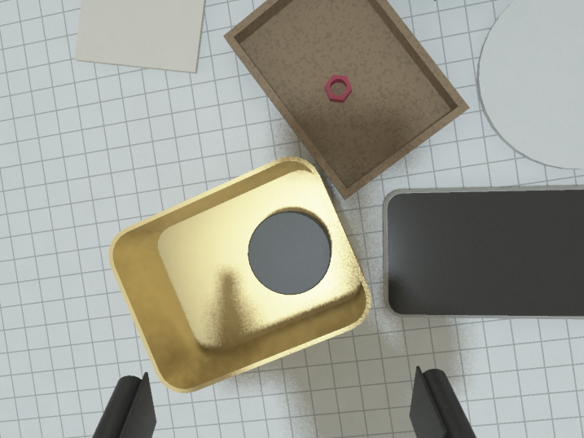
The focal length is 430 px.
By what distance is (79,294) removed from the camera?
0.259 metres

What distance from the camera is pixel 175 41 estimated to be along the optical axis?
0.245 meters

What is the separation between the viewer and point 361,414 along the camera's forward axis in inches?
9.54

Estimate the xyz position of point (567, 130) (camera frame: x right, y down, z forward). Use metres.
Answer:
(0.143, -0.046, 0.222)

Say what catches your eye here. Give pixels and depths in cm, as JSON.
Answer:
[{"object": "tile", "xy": [141, 32], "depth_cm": 24.7}, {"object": "nut", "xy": [336, 80], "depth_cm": 23.1}, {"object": "phone", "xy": [485, 252], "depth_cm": 22.4}, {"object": "bin", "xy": [216, 286], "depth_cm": 24.6}, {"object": "tray", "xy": [374, 73], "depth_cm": 23.3}, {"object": "coaster", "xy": [537, 81], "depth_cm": 22.3}]

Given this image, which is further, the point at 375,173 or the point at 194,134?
the point at 194,134

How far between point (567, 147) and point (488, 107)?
0.148 feet

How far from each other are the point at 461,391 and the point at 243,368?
12.6cm

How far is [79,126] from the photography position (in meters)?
0.256

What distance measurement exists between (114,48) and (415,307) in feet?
0.741

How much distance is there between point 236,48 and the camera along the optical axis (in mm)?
230

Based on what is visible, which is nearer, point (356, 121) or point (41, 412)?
point (356, 121)

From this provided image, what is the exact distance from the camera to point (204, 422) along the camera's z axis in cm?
25.3

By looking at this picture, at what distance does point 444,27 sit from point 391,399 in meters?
0.207

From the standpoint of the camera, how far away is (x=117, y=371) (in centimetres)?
25.8

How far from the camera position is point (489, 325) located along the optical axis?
0.233 metres

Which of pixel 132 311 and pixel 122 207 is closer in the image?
pixel 132 311

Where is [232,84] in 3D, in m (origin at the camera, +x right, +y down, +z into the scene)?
(-0.034, -0.077, 0.245)
